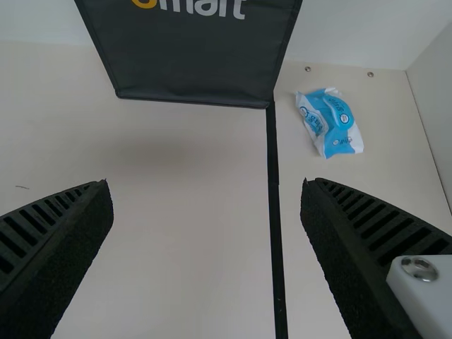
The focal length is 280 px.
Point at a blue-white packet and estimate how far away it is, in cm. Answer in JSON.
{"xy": [330, 123], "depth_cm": 46.4}
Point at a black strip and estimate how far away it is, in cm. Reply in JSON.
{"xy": [272, 143], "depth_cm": 50.6}
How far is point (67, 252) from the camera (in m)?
0.080
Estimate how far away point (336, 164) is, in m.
0.498
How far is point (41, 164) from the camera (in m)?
0.454
